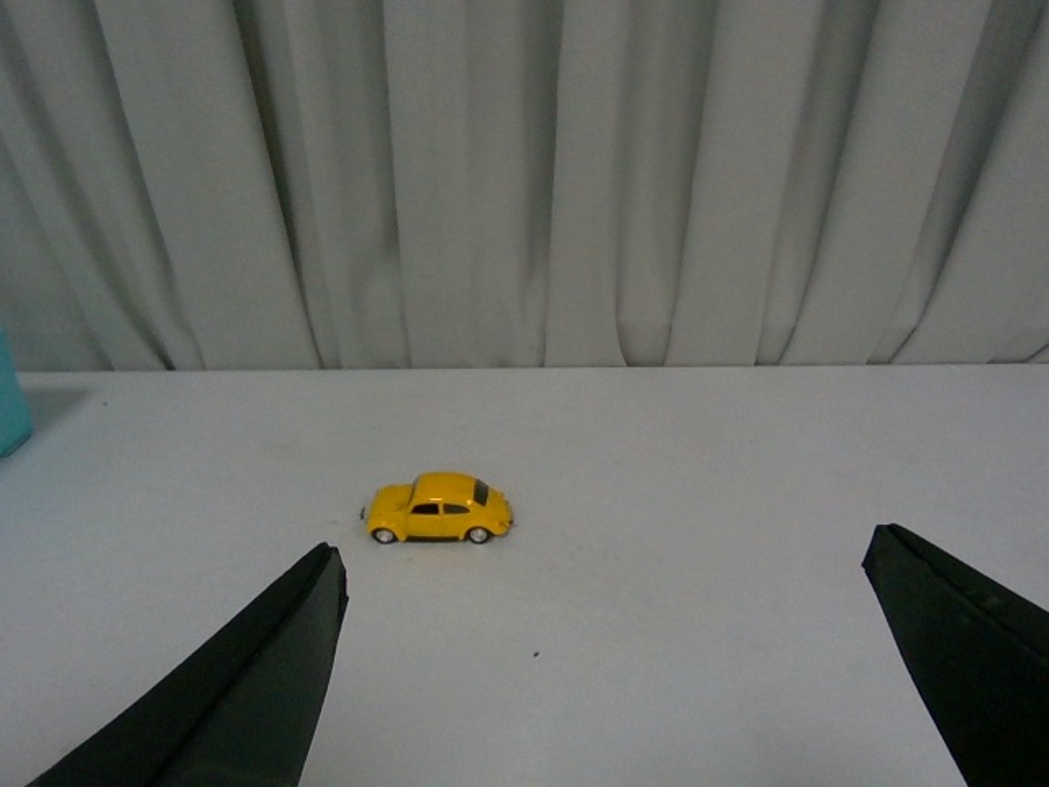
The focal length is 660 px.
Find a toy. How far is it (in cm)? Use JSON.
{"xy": [449, 507], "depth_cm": 43.7}
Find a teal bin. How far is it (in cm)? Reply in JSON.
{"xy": [17, 427], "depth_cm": 56.3}
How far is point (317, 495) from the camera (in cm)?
50.7
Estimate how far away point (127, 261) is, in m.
0.60
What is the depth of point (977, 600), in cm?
7.9
